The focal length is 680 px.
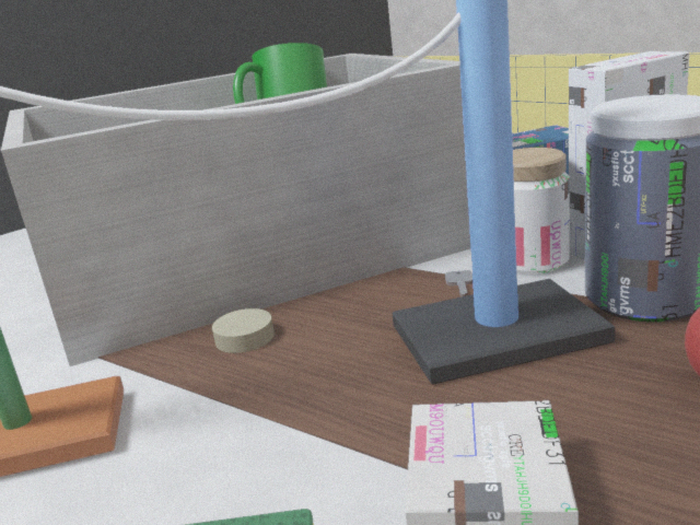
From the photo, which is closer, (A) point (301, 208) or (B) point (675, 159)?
(B) point (675, 159)

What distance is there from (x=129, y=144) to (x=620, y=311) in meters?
0.370

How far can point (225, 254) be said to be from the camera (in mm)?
550

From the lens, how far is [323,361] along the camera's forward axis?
19.02 inches

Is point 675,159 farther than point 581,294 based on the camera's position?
No

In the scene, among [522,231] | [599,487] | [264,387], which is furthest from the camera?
[522,231]

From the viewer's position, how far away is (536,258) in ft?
1.858

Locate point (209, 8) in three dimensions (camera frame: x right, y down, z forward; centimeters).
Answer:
(-20.7, -37.5, 100.8)

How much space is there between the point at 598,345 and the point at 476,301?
85mm

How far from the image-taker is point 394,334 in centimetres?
50.8

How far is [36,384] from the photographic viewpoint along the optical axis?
506 millimetres

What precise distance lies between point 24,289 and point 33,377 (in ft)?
0.689

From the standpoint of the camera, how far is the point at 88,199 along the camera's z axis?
495 mm

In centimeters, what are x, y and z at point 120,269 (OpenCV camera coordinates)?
(-17.4, 0.5, 52.0)

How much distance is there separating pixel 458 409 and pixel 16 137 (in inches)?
15.02

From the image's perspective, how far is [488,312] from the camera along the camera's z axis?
1.528ft

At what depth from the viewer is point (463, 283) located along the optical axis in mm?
568
